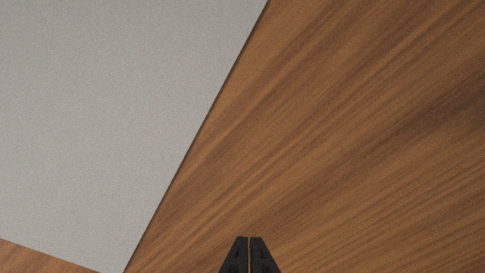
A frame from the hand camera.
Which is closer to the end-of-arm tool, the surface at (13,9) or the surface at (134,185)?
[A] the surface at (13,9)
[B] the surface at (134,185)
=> B
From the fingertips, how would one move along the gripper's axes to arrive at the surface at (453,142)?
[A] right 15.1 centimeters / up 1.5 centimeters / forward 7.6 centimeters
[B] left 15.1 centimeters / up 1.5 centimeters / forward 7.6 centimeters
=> A
